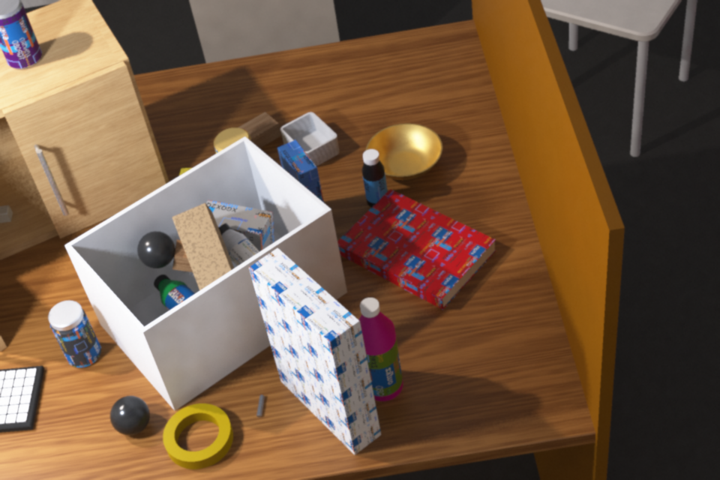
**Question:** Say the depth of the box at <203, 244>. Measure in centimeters. Digits only.
**Answer:** 197

**Question:** Of the two, the book at <416, 248> and the point at <293, 355>, which one is farther back?
**Answer:** book at <416, 248>

**Question:** Tell me whether the bowl at <406, 150> is closer to the camera than the point at <180, 458>. (Y/N)
**Answer:** N

**Question:** Report the point-to-point distance between the box at <203, 244> and the book at <416, 248>. Measure in centimeters. Digits only.
**Answer:** 41

**Question:** Looking at this photo, what's the depth of the point at <197, 121>? Measure in centimeters. Digits only.
**Answer:** 252

**Question:** Depth-wise, which is further back, the point at <22, 165> or the point at <623, 135>?
**Answer:** point at <623, 135>

**Question:** depth from camera for the point at <370, 288>
Measure in centimeters. Digits only.
**Answer:** 215

